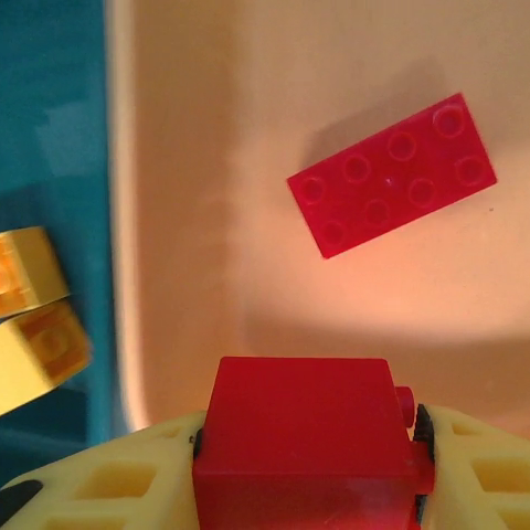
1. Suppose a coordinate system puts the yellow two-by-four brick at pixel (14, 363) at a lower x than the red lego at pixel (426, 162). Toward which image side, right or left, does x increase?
right
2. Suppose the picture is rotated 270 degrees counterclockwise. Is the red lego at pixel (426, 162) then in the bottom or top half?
bottom
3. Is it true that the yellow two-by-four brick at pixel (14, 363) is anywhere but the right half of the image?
yes
